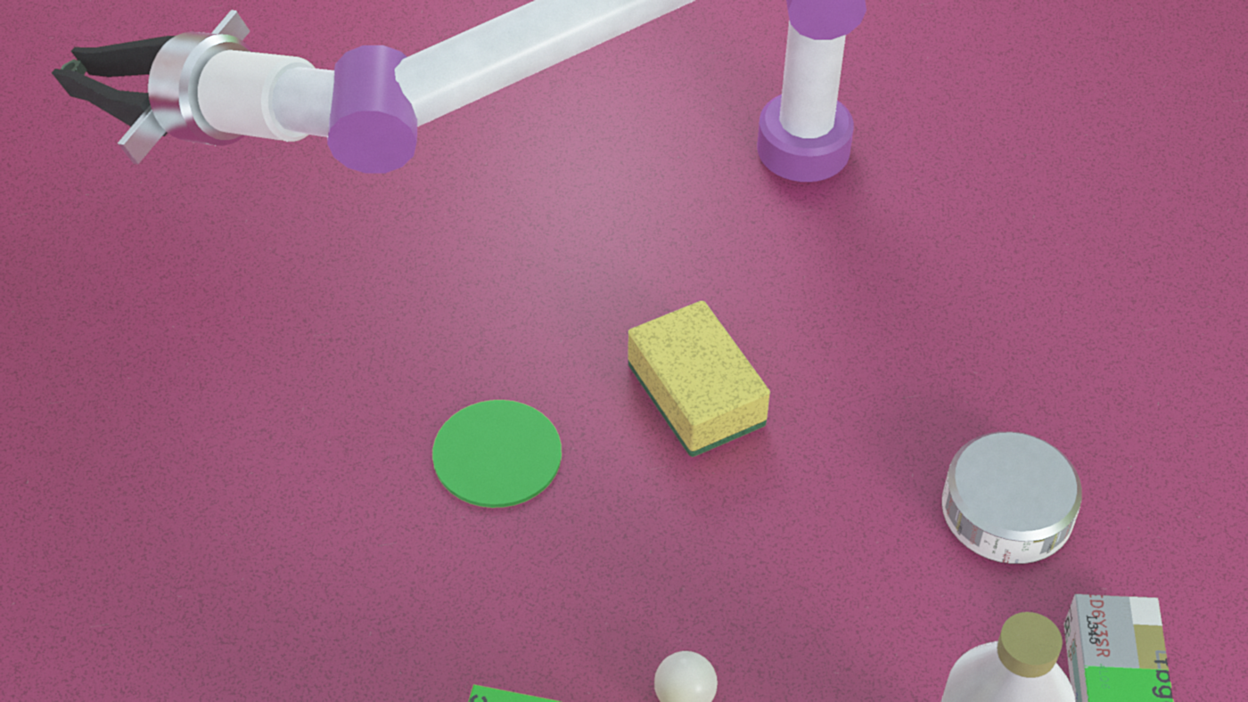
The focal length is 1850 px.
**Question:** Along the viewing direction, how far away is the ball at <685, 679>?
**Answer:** That's 108 centimeters.

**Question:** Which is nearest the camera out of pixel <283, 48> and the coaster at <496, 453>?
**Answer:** Going with the coaster at <496, 453>.

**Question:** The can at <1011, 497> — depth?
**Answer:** Roughly 117 centimeters.

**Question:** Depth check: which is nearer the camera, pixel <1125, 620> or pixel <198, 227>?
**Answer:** Pixel <1125, 620> sits closer.

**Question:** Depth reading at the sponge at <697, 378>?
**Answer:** Depth: 122 centimeters.

